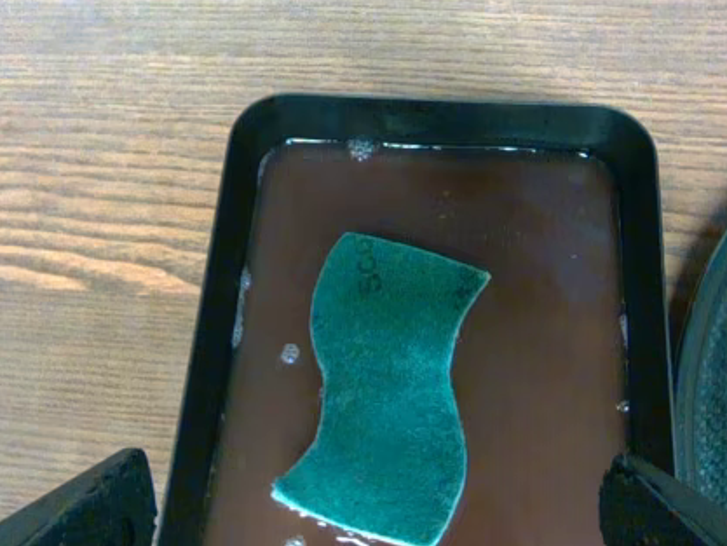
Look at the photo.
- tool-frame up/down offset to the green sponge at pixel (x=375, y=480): down by 9.1 centimetres
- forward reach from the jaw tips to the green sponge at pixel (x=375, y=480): 9.0 centimetres
